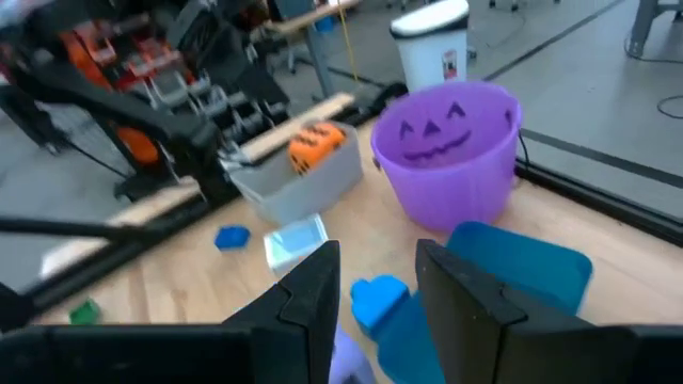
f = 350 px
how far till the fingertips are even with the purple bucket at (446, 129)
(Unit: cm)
about 41 cm
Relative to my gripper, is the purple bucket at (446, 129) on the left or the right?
right
